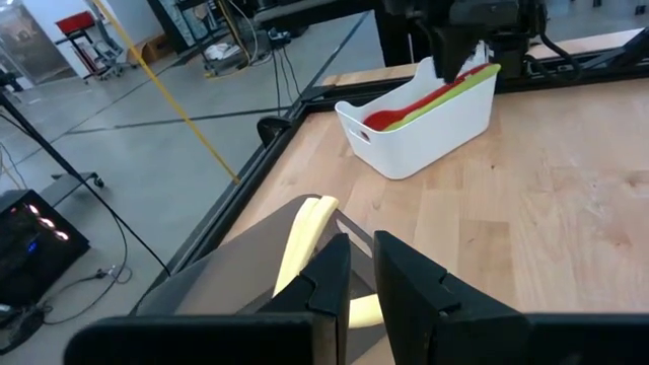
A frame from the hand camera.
- Please estimate how far the red spoon @ (x=379, y=120) lies ahead of the gripper tips along its pointing axis. Round it. Don't use digits.
- Sixteen inches
- How far apart sideways are the gripper tips and the red spoon @ (x=379, y=120), and in what direction? Round it. Don't use digits.
- Right by three inches
